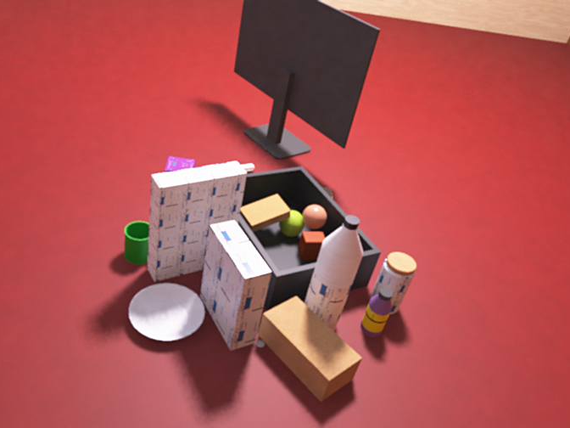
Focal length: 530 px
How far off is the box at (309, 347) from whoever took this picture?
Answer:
1.10 m.
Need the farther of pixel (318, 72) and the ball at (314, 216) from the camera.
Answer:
Pixel (318, 72).
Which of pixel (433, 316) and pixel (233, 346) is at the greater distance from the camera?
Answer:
Pixel (433, 316).
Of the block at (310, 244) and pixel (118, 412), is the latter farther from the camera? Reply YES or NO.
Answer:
NO.
